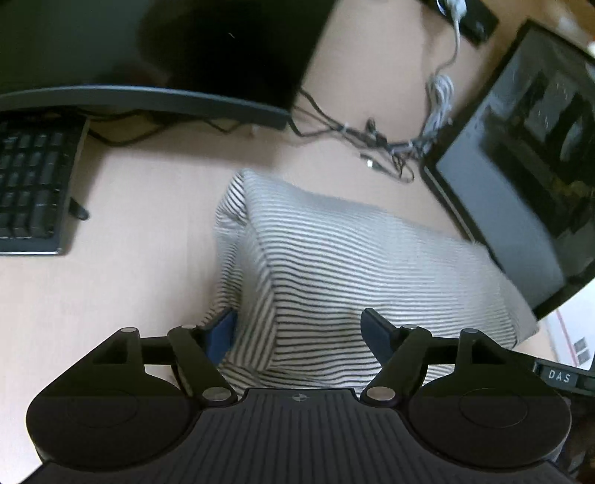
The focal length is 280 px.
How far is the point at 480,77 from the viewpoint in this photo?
0.376 m

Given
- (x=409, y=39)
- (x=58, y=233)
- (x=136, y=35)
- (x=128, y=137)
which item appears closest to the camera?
(x=136, y=35)

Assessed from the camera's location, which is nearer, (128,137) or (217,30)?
(217,30)

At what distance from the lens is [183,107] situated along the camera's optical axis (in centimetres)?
18.9

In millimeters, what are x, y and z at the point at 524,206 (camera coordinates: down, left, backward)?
(-56, -320, -293)

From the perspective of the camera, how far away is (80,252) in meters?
0.172

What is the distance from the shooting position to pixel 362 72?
0.383 metres

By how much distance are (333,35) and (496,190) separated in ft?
1.106

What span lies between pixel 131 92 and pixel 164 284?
0.153 metres

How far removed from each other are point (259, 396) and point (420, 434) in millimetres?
39

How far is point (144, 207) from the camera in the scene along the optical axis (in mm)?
224

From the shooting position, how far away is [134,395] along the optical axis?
5.4 cm

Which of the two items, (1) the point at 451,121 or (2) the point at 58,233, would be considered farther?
(1) the point at 451,121

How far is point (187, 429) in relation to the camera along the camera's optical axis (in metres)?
0.047

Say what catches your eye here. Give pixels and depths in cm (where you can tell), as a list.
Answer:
- dark screen (521,168): 29.8 cm
- beige desk (130,242): 19.8 cm
- black keyboard (34,186)

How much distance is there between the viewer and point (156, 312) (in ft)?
0.576

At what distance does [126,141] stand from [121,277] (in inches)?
6.91

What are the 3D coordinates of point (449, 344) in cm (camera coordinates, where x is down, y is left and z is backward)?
(3.4, -5.3, -8.3)
